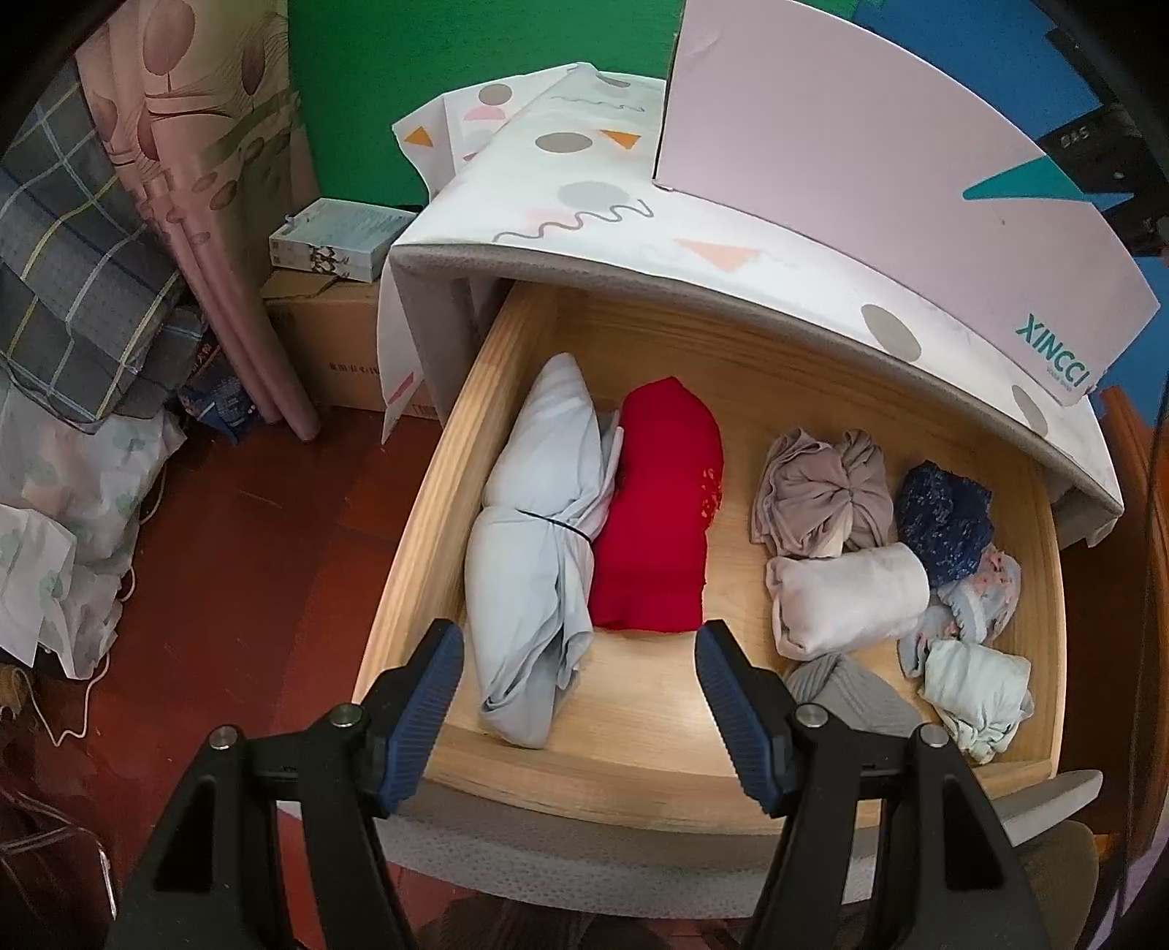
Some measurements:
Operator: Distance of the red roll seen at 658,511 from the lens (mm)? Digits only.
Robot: 208
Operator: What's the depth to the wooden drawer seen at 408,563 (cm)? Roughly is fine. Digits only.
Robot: 16
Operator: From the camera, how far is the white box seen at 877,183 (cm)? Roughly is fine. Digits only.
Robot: 12
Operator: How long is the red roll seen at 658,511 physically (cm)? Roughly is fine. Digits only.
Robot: 13
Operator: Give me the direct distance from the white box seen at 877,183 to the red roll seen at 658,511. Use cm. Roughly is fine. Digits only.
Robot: 18
